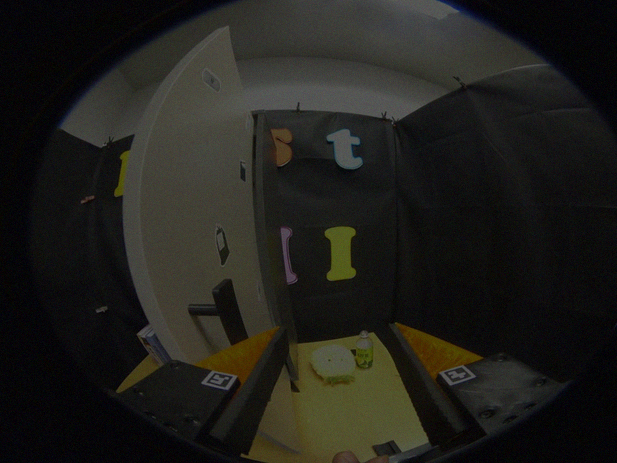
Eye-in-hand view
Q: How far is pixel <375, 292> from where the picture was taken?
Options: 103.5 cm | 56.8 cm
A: 103.5 cm
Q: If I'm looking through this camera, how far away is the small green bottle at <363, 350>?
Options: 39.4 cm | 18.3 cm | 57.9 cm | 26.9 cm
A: 57.9 cm
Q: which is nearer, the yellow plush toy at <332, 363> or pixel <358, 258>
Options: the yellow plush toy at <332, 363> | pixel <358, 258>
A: the yellow plush toy at <332, 363>
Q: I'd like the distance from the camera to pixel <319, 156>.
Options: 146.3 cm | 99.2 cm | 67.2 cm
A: 99.2 cm
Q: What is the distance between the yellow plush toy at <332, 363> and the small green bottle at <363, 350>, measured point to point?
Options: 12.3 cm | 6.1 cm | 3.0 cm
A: 12.3 cm
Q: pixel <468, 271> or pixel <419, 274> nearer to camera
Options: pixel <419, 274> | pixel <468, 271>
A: pixel <468, 271>
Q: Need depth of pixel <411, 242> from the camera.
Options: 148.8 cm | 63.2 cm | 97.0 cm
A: 97.0 cm
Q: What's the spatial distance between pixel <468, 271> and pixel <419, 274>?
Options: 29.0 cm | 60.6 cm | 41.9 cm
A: 29.0 cm
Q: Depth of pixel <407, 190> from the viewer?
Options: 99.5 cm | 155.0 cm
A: 99.5 cm
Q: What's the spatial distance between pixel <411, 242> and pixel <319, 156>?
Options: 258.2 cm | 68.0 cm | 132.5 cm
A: 68.0 cm
